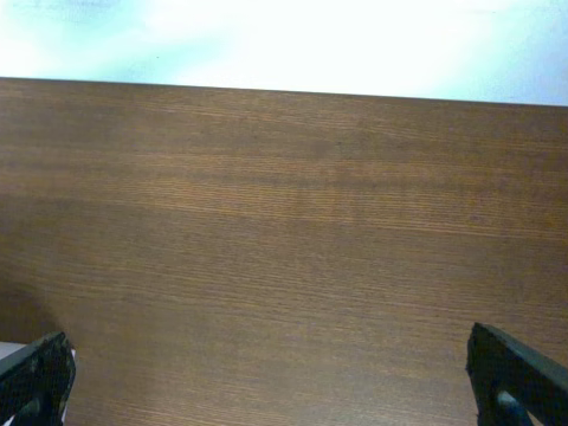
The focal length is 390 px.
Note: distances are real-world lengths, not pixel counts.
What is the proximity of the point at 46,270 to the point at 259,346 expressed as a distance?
0.24 meters

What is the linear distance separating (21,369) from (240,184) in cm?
35.1

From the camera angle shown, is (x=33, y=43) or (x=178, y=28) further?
(x=33, y=43)

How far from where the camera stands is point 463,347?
0.38 m

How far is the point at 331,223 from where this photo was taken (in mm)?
406

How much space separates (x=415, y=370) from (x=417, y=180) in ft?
0.62

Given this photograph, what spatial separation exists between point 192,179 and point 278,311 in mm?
170

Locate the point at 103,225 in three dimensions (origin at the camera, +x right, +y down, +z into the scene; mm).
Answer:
(-199, 14, 408)

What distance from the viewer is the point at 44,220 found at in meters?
0.41

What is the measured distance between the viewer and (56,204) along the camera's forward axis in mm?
415

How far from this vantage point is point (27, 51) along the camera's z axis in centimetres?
40.6

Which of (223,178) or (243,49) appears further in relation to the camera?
(223,178)

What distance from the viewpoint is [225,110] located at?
439 mm

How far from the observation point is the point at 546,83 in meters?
0.40

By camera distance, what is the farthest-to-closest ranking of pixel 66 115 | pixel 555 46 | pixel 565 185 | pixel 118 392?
1. pixel 66 115
2. pixel 565 185
3. pixel 118 392
4. pixel 555 46

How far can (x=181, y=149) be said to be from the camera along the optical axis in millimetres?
429

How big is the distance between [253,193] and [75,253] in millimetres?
206

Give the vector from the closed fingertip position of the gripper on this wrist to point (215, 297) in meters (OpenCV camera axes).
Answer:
(-0.063, 0.052, 0.294)

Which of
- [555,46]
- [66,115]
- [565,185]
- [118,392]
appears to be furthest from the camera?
[66,115]

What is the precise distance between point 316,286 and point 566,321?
0.773ft

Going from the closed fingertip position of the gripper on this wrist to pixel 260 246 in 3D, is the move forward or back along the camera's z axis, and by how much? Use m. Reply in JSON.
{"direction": "forward", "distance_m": 0.306}

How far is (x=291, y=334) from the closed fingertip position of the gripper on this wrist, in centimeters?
29.8

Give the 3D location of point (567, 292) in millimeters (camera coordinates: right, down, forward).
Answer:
(271, 77, 387)

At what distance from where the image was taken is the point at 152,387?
369 mm

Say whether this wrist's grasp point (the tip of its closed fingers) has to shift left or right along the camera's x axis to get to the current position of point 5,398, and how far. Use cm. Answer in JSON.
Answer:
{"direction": "left", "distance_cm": 4.5}

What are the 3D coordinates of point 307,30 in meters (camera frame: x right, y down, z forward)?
(0.020, -0.164, 0.345)

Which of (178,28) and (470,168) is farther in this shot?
(470,168)
